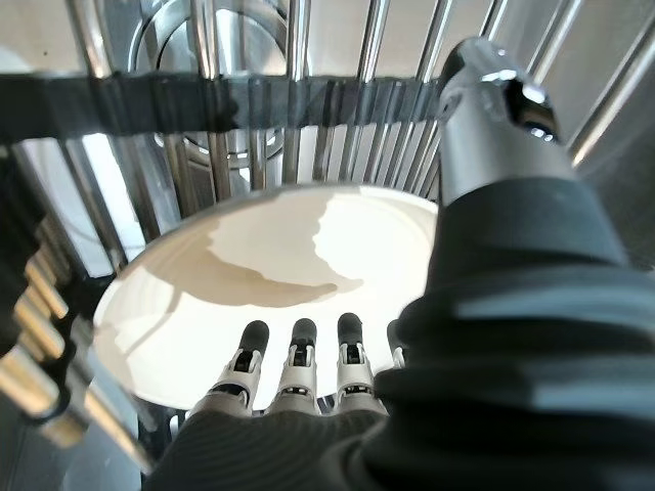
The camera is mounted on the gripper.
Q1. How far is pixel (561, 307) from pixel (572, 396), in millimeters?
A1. 12

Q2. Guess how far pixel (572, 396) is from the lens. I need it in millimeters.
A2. 41

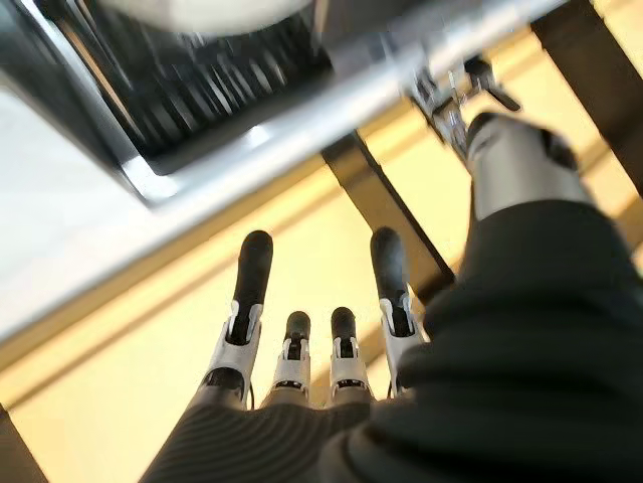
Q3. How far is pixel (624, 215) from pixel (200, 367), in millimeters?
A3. 878

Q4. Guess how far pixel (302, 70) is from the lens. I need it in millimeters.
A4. 320

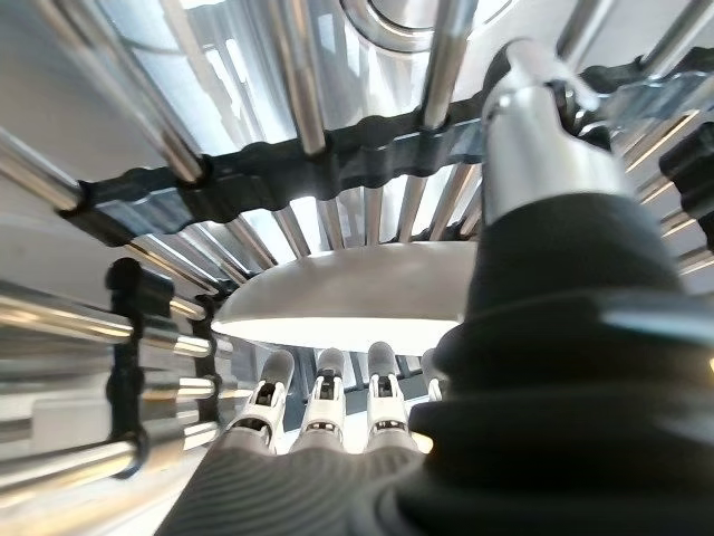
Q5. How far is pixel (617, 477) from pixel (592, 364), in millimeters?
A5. 13

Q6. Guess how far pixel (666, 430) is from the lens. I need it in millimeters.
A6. 39

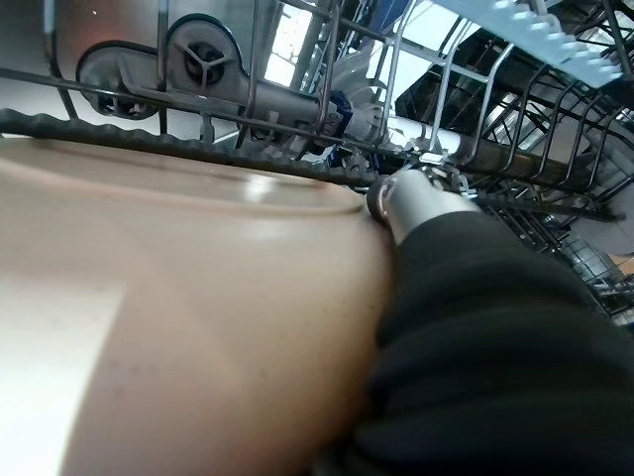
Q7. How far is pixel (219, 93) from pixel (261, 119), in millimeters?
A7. 24

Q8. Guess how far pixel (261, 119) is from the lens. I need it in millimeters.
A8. 166

